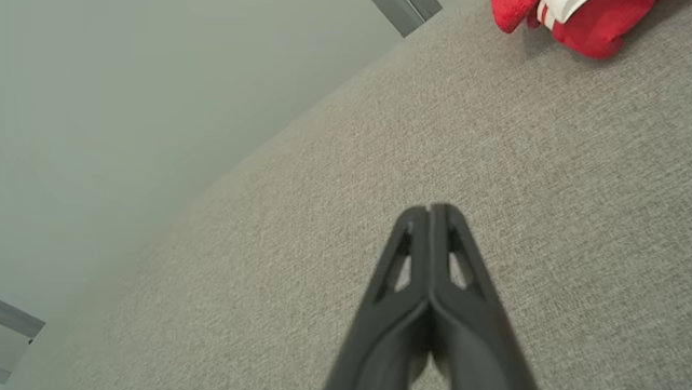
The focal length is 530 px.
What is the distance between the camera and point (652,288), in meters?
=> 0.17 meters
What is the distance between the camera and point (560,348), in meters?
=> 0.18 meters
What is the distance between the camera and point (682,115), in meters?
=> 0.19 meters
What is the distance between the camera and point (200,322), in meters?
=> 0.35 meters
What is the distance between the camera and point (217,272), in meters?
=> 0.38 meters
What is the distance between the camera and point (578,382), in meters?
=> 0.17 meters
